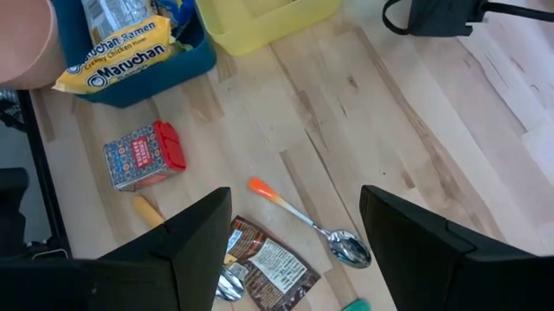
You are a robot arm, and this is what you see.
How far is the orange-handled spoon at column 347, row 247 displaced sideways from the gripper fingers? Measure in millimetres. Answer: 70 millimetres right
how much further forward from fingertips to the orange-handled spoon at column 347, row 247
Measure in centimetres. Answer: 16.4 centimetres
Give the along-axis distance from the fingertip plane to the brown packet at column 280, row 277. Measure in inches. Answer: 6.5 inches
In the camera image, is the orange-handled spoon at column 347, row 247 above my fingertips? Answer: no
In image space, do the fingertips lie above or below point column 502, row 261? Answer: above
